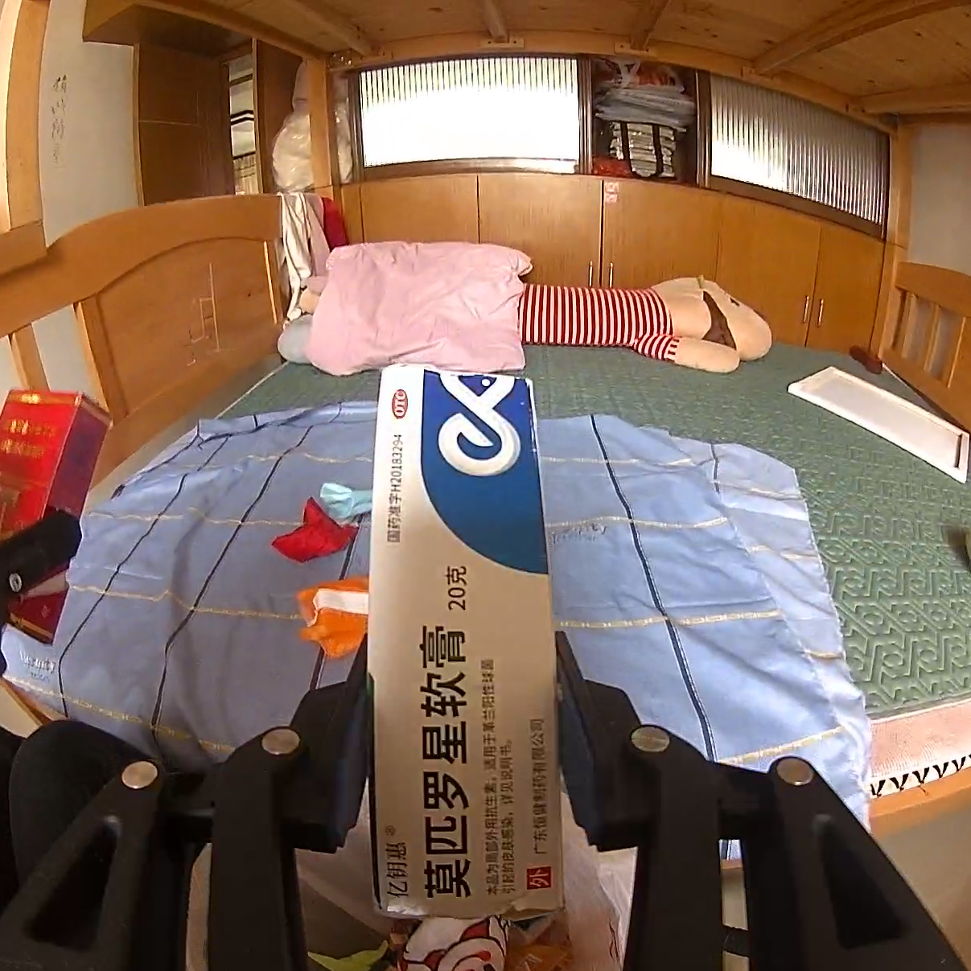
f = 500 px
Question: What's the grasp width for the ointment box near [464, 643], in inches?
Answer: 1.7 inches

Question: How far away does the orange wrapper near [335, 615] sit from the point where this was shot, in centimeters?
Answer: 41.3 centimeters

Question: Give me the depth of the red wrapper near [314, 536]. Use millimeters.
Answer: 541 millimeters

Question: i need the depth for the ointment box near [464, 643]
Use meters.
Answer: 0.109 meters

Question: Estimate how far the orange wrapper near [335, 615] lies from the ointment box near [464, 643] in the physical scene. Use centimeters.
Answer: 33.0 centimeters

